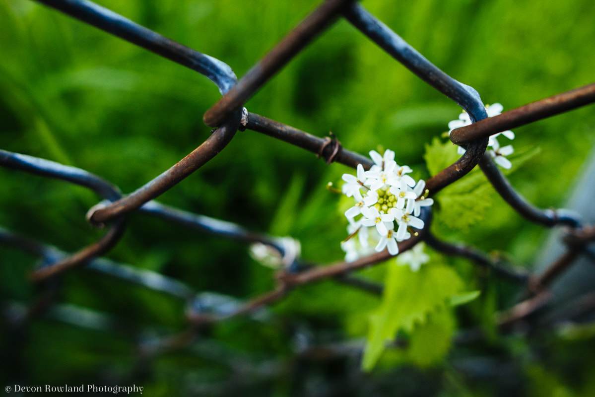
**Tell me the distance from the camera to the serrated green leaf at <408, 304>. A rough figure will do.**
~15 cm

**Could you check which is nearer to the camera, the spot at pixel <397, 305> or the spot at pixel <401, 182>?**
the spot at pixel <401, 182>

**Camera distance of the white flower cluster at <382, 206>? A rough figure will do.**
~13 cm

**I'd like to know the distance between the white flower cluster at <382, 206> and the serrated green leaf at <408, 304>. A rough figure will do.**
~4 cm

